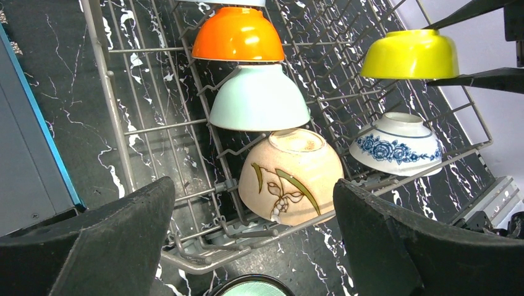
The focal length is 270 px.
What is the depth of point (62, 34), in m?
0.334
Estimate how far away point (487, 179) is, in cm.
64.0
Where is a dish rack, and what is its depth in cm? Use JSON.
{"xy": [328, 29], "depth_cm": 54.4}
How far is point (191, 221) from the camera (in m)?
0.329
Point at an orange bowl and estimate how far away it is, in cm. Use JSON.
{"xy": [237, 37], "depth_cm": 29.4}
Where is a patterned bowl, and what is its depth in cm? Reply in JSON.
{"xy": [399, 148], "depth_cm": 32.0}
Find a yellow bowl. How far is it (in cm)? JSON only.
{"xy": [413, 55], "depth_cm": 29.0}
